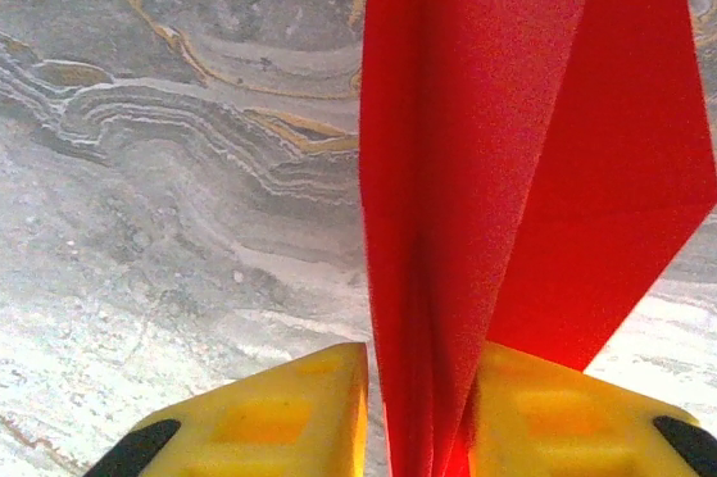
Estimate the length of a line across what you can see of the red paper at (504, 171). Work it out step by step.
Real size ≈ 7.2 cm
Opposite edges: (362, 183), (711, 154)
Size in pixels = √((711 - 362)² + (183 - 154)²) = 350 px
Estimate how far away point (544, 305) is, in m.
0.11
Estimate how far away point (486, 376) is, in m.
0.07
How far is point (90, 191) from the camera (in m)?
0.12
